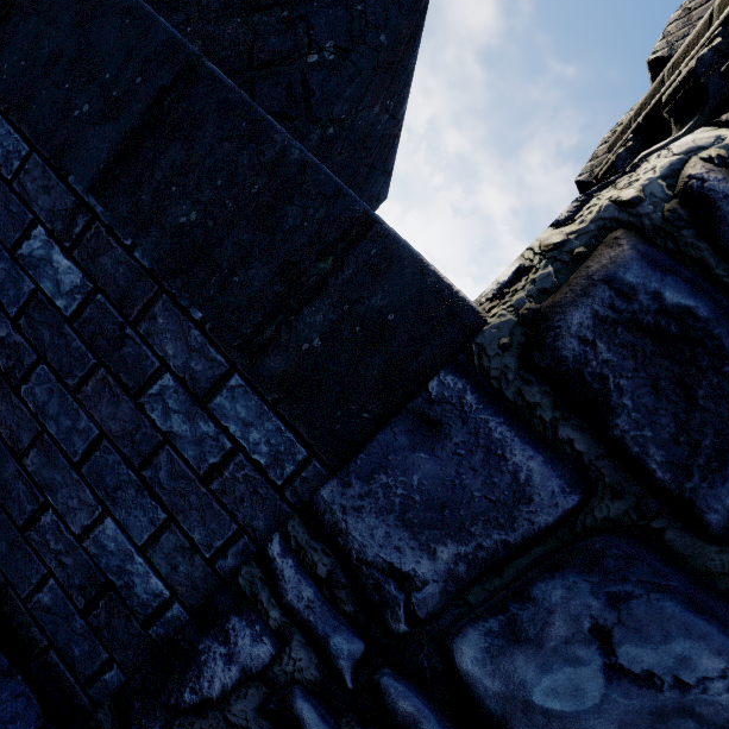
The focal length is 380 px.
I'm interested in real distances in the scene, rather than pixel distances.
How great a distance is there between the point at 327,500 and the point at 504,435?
0.47 metres

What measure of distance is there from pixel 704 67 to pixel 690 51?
2.80 feet

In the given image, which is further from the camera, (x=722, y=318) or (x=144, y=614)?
(x=144, y=614)

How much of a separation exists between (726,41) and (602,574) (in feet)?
9.72

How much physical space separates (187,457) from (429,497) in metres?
0.69

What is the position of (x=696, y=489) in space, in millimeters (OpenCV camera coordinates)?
(698, 263, 811)

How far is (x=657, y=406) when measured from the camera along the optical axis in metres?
0.83

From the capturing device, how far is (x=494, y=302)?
0.95 meters

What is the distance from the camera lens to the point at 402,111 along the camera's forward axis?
2130mm

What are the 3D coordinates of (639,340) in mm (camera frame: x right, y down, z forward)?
(595, -52, 832)

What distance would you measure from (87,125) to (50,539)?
4.23ft

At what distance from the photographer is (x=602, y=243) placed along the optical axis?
862 mm

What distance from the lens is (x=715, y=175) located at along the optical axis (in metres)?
0.82

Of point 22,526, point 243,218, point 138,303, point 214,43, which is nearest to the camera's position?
point 243,218

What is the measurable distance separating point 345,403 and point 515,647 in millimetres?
685

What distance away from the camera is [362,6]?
5.36ft

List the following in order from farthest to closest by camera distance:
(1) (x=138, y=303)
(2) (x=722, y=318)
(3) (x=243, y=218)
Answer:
(1) (x=138, y=303), (3) (x=243, y=218), (2) (x=722, y=318)

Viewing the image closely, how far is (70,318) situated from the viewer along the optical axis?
1.17m

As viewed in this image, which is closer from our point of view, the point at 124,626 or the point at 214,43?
the point at 124,626

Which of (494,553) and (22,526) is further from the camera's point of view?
(22,526)

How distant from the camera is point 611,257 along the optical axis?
2.80ft

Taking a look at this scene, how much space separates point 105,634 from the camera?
1.14m

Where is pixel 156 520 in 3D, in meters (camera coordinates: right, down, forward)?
(-0.61, 0.45, 1.11)
